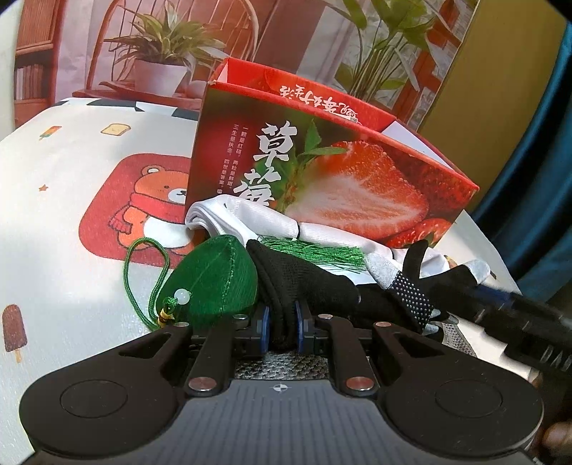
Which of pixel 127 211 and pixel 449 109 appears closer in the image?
pixel 127 211

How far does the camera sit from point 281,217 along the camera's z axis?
23.8 centimetres

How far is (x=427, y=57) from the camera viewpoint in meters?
0.517

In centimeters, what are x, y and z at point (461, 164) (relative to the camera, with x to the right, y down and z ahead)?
(54.8, -23.3, 65.4)

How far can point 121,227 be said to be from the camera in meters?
0.206

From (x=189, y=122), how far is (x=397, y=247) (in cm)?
38.3

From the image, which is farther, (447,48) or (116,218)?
(447,48)

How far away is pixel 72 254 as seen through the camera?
16.7 cm

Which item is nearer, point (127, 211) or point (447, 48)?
point (127, 211)

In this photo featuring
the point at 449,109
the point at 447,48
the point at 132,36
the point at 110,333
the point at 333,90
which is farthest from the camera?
the point at 449,109

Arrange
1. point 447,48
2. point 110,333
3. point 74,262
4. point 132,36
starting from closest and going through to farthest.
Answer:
point 110,333 → point 74,262 → point 132,36 → point 447,48

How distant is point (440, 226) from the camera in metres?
0.286

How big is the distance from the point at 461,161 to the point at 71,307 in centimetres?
90.6

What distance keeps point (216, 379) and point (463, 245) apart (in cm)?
52.5

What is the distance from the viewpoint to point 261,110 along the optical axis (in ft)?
0.580

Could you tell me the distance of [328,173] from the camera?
219 mm

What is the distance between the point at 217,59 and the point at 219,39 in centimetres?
5.2

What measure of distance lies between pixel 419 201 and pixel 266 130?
0.570 ft

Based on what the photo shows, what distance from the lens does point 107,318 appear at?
14.7 centimetres

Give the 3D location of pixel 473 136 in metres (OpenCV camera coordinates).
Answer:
(0.568, -0.309, 0.593)

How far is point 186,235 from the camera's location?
22.7cm

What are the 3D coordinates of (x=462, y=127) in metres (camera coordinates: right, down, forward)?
(0.532, -0.333, 0.602)

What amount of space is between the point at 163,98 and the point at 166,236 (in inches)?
20.81
